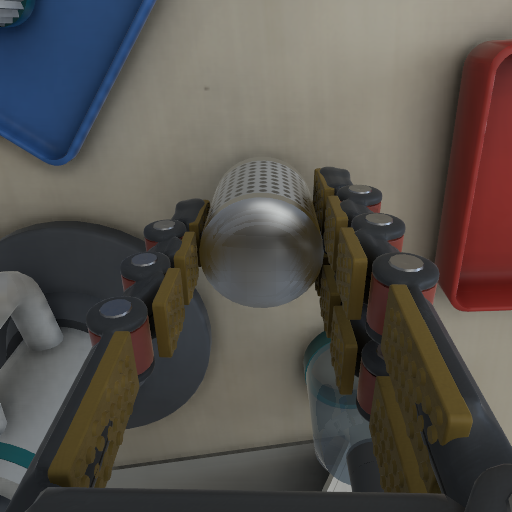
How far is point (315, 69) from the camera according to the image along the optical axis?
19.8 centimetres

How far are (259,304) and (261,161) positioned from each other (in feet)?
0.199

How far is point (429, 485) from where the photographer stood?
0.235 feet

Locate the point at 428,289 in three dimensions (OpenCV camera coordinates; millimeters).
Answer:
(38, 7, 99)

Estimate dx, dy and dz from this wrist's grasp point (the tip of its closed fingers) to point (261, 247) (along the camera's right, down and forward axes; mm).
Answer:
(0, 3, -17)

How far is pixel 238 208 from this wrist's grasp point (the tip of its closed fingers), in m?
0.025

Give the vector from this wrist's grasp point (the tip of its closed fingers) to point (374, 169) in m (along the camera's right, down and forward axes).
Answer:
(0.056, -0.036, 0.049)

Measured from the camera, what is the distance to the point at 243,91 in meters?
0.203

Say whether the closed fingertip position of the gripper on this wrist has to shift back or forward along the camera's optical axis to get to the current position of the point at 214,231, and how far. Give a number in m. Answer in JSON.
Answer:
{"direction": "back", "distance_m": 0.018}

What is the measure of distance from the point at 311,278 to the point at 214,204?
0.045 meters

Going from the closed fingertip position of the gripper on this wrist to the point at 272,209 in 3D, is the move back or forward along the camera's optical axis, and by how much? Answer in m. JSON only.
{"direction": "back", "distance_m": 0.023}

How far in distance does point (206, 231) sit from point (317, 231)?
1.49 inches

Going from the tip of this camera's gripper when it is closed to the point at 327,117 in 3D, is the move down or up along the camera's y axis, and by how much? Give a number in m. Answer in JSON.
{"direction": "up", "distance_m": 0.058}

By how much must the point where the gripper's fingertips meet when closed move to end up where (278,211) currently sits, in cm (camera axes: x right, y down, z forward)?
(0.6, -0.9, -2.2)

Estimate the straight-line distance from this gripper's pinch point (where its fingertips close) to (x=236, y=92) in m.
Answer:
0.077

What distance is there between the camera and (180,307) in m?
0.133

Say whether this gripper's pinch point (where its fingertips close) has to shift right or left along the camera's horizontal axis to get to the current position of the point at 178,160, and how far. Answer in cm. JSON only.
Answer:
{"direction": "left", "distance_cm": 4.0}

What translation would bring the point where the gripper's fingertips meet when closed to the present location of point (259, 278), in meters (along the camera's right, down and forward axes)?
(0.000, 0.014, -0.011)

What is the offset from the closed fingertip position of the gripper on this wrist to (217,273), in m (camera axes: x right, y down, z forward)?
(-0.015, 0.012, -0.012)

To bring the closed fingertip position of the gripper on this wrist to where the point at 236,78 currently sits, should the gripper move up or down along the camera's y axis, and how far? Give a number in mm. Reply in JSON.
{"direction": "up", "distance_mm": 74}
